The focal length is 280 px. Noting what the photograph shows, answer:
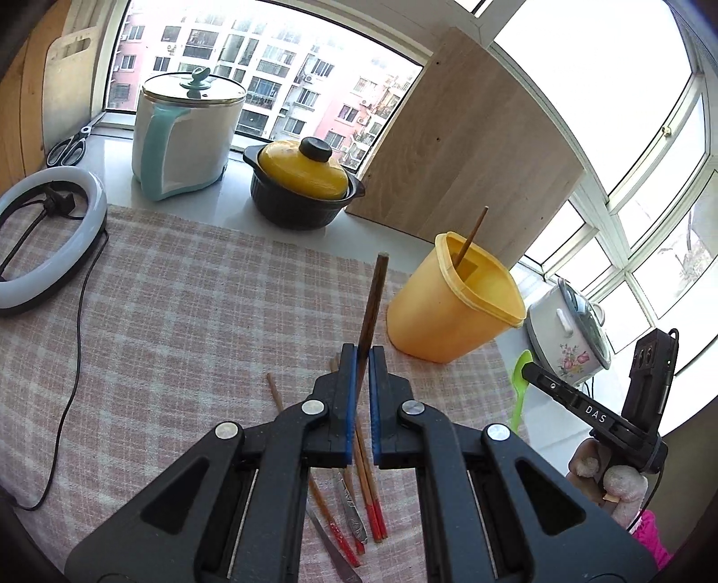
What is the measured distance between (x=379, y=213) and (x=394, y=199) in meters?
0.041

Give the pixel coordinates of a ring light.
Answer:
(45,242)

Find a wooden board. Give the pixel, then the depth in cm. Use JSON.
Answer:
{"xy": [466, 148], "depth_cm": 45.7}

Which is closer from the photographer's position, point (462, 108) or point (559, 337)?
point (462, 108)

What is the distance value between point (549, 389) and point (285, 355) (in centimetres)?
26.7

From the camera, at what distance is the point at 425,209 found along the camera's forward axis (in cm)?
54.5

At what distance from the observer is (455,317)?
0.948ft

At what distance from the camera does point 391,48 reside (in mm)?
367

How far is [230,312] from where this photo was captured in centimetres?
27.3

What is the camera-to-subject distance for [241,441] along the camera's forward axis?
61mm

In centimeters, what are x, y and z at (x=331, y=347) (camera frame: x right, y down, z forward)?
(-3.4, 7.4, 31.3)

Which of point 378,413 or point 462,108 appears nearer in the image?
point 378,413

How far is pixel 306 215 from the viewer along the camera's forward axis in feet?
1.232

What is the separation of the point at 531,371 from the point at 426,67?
18.01 inches

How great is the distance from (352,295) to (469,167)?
355 mm

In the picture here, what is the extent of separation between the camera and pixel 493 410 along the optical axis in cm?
37.4

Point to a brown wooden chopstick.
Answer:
(373, 298)

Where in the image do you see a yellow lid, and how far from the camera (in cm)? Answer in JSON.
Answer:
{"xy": [303, 189], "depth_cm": 35.0}

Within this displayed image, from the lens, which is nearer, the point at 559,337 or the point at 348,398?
the point at 348,398

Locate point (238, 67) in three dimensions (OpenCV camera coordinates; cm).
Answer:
(-23.1, -40.6, 36.2)

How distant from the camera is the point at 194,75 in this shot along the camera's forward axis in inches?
9.74

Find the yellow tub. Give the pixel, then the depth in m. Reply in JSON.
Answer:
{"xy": [453, 309], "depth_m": 0.281}
